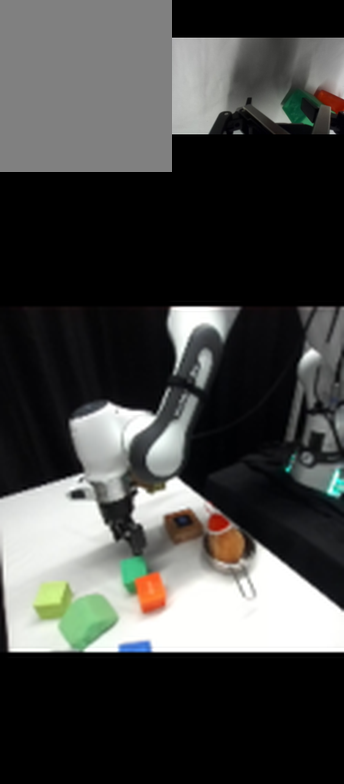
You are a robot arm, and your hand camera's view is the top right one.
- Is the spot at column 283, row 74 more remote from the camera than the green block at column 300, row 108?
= Yes.
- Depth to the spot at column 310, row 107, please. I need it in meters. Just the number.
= 0.122
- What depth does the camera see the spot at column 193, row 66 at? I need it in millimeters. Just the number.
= 169
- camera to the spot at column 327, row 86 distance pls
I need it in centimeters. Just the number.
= 20.3
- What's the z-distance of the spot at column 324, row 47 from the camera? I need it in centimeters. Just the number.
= 17.9
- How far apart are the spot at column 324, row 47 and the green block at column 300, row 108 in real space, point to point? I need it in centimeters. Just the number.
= 12.9
